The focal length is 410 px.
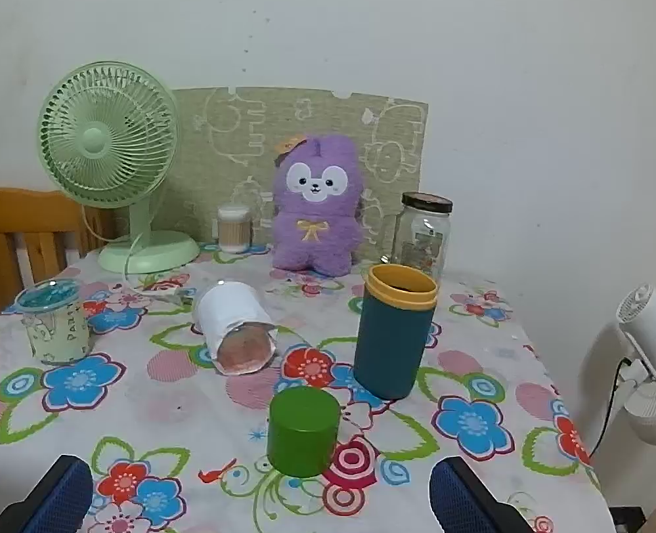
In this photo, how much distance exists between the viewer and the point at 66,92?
0.445m

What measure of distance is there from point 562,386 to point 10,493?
0.952m

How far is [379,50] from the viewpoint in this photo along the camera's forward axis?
60.1cm

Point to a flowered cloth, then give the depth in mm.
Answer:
(159, 409), 303 mm

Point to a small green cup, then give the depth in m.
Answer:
[304, 432], 0.244 m

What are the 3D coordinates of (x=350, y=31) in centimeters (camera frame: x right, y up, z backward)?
(5.2, 39.3, -59.3)

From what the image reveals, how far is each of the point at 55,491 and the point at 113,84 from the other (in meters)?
0.535

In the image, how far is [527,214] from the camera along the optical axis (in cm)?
66.5

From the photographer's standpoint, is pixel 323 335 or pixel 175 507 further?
pixel 323 335

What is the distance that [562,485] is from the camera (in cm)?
26.4

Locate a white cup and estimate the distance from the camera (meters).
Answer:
(236, 323), 0.342 meters

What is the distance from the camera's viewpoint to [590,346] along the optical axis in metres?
0.726

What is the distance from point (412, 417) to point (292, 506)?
0.143 m

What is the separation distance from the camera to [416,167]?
0.661 m

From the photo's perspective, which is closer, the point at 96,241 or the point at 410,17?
the point at 410,17

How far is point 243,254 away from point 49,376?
15.95 inches

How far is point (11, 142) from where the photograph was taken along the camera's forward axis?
678 millimetres

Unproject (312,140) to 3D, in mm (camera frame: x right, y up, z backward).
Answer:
(-20, 206, -635)

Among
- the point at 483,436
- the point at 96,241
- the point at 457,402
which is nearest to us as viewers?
the point at 483,436

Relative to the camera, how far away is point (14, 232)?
736mm
